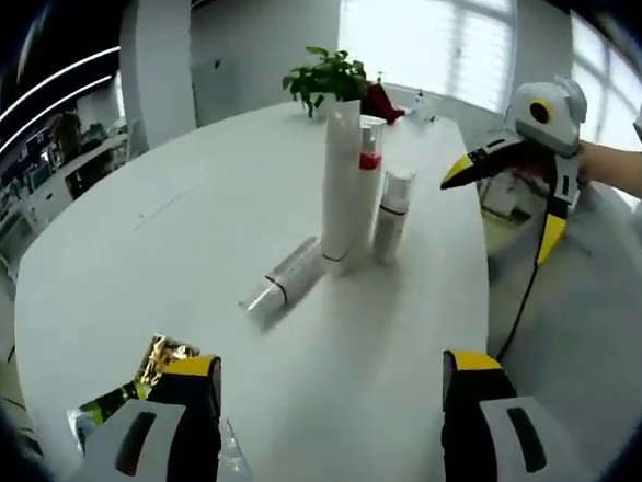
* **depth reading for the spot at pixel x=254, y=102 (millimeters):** 2587
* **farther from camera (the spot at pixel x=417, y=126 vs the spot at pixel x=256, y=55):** spot at pixel x=256, y=55
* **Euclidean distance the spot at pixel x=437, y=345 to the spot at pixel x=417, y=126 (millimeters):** 1111
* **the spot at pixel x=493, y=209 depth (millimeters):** 1838
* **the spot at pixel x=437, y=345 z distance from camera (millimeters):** 202
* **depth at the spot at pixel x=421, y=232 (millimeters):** 342
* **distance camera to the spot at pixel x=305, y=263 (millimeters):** 252
